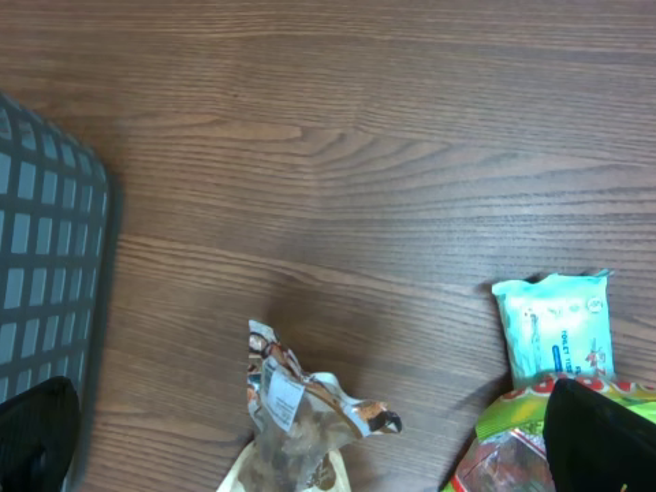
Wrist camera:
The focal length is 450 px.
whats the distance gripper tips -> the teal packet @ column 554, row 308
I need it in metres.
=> Approx. 0.294m.
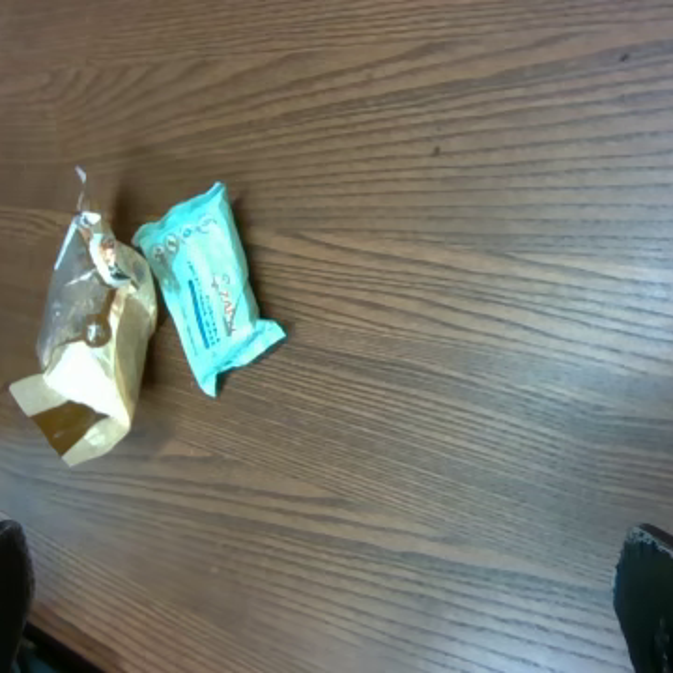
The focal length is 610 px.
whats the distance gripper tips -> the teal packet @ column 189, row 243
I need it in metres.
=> Approx. 0.340m.
